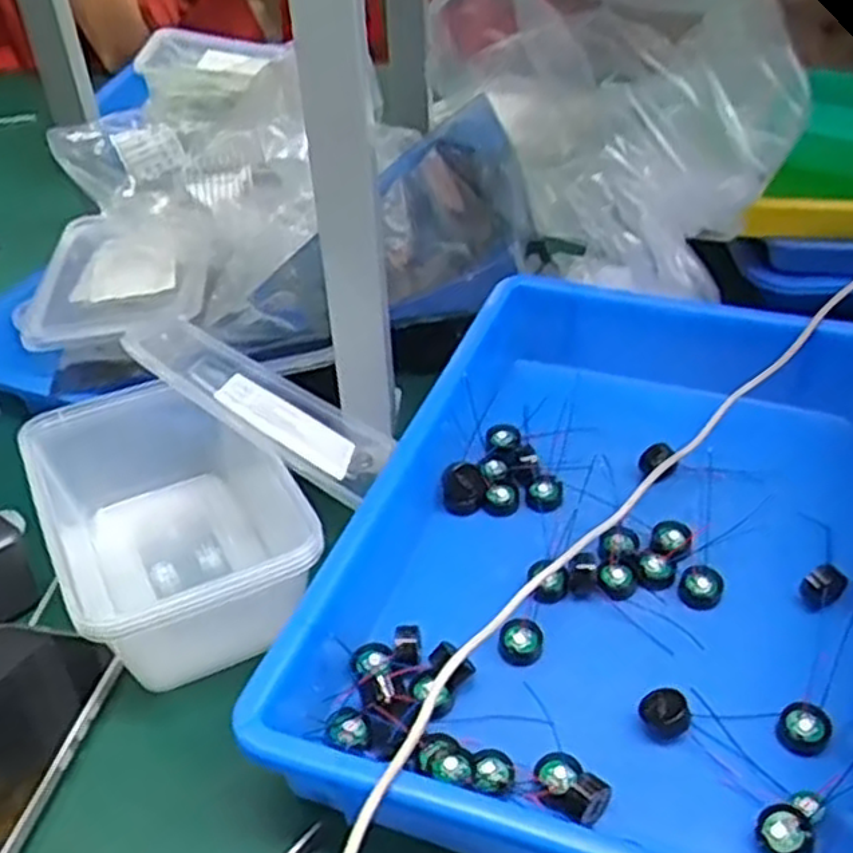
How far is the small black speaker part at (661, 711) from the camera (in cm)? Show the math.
Endpoints: (665, 687), (665, 742)
True size ≈ 2.5 cm
Apparent size = 742 − 687 = 55 px
Focal length ≈ 900 px
Distance from the camera = focal length × true size ÷ apparent size = 900 × 2.5 ÷ 55 = 40.9 cm
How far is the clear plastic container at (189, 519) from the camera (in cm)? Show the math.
Endpoints: (140, 385), (230, 668)
True size ≈ 15.5 cm
Apparent size = √((230 − 140)² + (668 − 385)²) = 297 px
Distance from the camera = focal length × true size ÷ apparent size = 900 × 15.5 ÷ 297 = 47.0 cm
